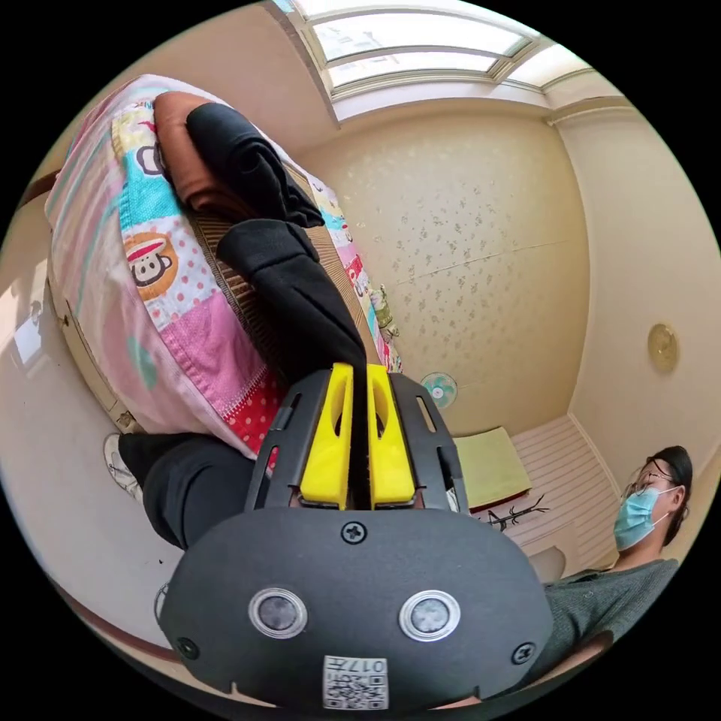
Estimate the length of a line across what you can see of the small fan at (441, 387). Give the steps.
True size ≈ 37.3 cm
Endpoints: (432, 373), (451, 402)
Size in pixels = sqrt((451 - 432)^2 + (402 - 373)^2) = 35 px
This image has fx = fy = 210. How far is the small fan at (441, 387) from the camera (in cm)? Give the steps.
Distance from the camera = focal length * true size / size in pixels = 210 * 37.3 / 35 = 223.8 cm
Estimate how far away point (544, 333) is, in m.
2.04
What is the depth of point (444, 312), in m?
2.06
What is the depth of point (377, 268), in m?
1.88
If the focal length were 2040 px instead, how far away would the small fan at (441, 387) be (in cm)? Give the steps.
Distance from the camera = focal length * true size / size in pixels = 2040 * 37.3 / 35 = 2174.1 cm
